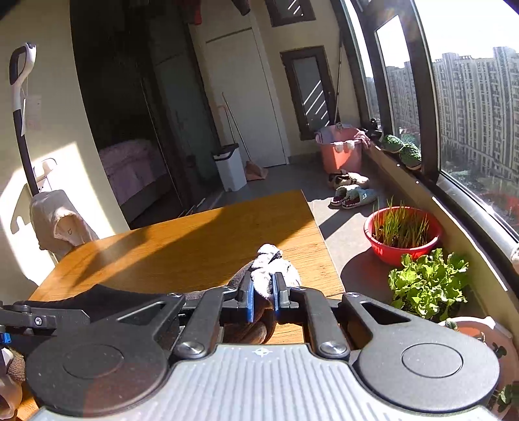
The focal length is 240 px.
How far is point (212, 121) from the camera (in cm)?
232.0
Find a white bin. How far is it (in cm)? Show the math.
Position in the image: (230, 166)
Edge pixels: (224, 145), (235, 191)
Size in the image = √((235 − 224)² + (191 − 145)²) = 47 px
Actual size ≈ 42.2 cm
Distance from the camera = focal length × actual size / size in the image = 240 × 42.2 / 47 = 215.5 cm
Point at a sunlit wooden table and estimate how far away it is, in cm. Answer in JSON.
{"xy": [194, 245], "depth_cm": 35.5}
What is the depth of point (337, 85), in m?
2.011
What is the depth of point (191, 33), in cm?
187.1
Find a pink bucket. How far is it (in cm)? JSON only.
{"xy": [339, 150], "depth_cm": 169.4}
